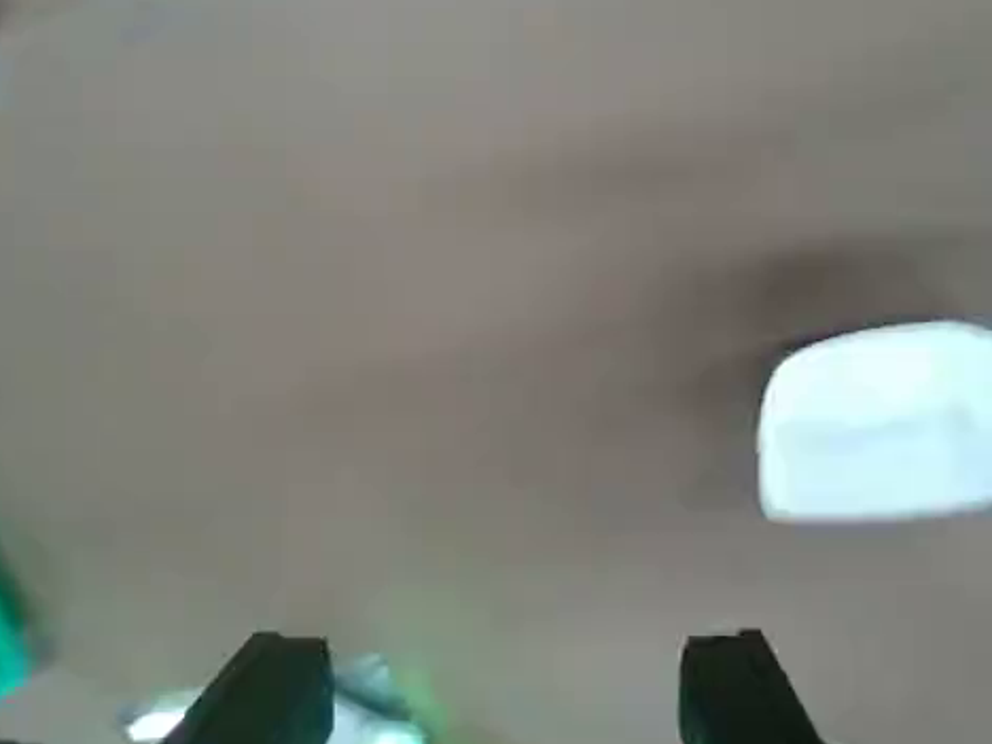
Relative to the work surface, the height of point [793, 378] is 0.035m.
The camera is 0.412m above the work surface.
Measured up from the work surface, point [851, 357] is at 0.036m.
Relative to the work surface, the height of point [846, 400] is 0.033m.
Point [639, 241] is 0.000m above the work surface.
